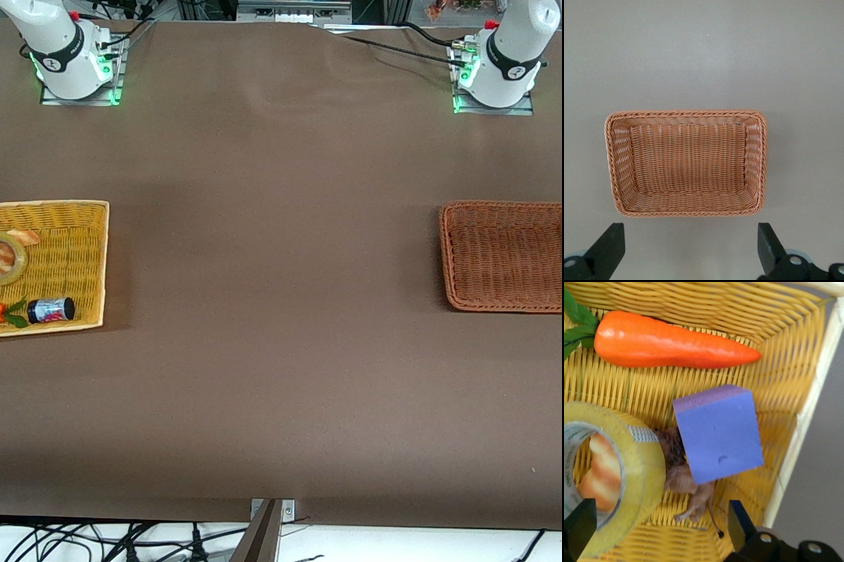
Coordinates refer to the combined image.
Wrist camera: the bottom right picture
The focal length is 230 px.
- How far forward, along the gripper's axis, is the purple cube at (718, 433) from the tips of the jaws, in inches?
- 0.6in
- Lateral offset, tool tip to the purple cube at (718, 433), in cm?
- 4.1cm to the right
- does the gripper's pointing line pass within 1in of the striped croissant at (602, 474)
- no
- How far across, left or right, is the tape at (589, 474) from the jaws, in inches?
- 2.9in to the left
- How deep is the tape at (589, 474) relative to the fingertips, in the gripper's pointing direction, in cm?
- 5.2cm
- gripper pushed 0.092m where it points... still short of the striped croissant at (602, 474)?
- no
